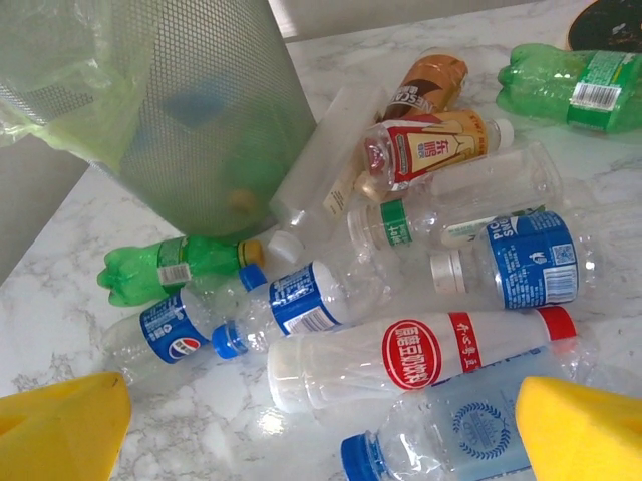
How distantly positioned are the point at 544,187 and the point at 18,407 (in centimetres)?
30.9

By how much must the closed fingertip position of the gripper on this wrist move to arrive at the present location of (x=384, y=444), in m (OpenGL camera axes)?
(0.038, -0.087, -0.147)

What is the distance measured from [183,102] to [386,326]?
216mm

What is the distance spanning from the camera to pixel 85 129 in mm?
275

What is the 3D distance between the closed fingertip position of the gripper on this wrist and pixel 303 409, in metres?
0.194

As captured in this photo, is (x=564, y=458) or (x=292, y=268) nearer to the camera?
(x=564, y=458)

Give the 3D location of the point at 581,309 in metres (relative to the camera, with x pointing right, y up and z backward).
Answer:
(0.186, -0.047, -0.279)

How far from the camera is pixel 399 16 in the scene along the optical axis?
0.566 metres

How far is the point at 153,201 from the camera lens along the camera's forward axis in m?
0.368

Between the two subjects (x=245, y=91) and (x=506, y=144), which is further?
(x=506, y=144)

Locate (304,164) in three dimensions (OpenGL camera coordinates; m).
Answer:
(-0.016, 0.077, -0.387)

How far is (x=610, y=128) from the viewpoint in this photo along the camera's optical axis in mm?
324

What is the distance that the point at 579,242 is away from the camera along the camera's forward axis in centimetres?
24.4

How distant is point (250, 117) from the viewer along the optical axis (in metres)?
0.333

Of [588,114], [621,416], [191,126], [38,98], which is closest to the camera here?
[621,416]

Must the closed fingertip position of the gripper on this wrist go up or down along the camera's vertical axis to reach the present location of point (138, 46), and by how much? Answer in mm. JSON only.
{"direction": "up", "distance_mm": 158}

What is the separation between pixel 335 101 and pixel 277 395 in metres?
0.302

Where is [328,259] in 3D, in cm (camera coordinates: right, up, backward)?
(0.6, -1.3, -33.0)

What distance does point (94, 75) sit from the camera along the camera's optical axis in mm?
236

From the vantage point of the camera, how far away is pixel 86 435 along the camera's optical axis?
0.257 feet

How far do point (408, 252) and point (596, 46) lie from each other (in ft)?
0.898

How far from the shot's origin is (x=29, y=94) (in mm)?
236

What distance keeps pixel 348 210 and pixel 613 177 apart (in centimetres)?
22.3

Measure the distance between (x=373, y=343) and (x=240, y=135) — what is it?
20.2 cm

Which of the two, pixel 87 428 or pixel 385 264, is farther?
pixel 385 264

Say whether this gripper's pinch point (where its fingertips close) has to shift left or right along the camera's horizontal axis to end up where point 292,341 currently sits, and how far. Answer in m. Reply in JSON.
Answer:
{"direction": "left", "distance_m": 0.021}

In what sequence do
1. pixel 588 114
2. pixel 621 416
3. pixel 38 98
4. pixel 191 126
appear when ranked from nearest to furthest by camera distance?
pixel 621 416 → pixel 38 98 → pixel 191 126 → pixel 588 114
